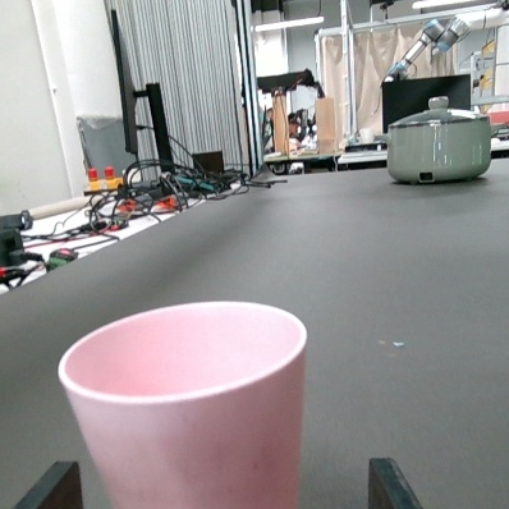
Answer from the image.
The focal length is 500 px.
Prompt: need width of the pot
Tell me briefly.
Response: Best guess: 9.4 inches.

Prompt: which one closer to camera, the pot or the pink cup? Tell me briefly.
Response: It looks like the pink cup is nearer.

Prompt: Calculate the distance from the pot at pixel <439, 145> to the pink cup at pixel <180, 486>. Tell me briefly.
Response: Close to 46.3 inches.

